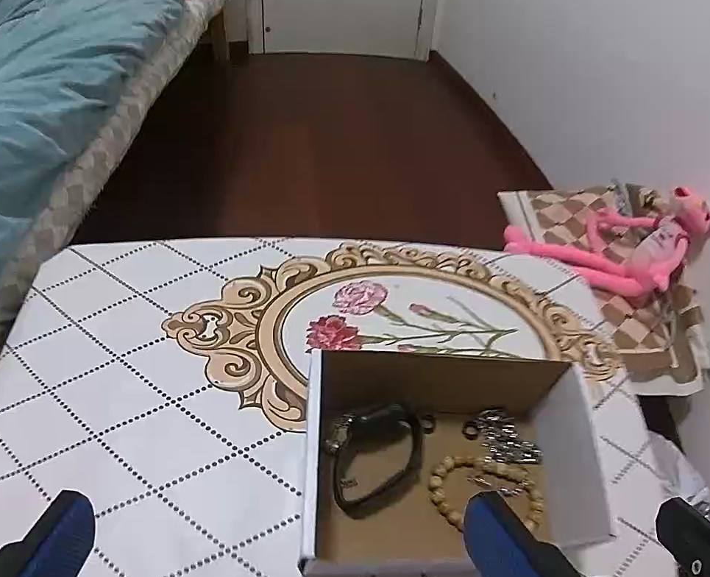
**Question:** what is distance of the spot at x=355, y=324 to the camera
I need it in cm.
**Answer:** About 36.2 cm.

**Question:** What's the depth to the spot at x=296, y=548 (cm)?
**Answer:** About 23.6 cm.

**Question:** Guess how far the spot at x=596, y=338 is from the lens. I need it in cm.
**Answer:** About 39.0 cm.

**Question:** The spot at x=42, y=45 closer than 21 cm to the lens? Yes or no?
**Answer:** No.

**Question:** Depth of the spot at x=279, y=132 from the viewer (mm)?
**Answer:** About 1462 mm.

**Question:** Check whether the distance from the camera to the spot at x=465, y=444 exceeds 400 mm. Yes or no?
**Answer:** No.

